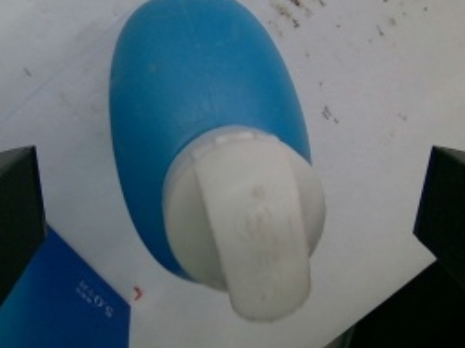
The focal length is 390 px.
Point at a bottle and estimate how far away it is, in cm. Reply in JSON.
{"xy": [218, 182], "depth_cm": 7.4}
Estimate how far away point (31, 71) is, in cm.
24.3
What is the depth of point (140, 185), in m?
0.094
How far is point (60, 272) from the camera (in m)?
0.236
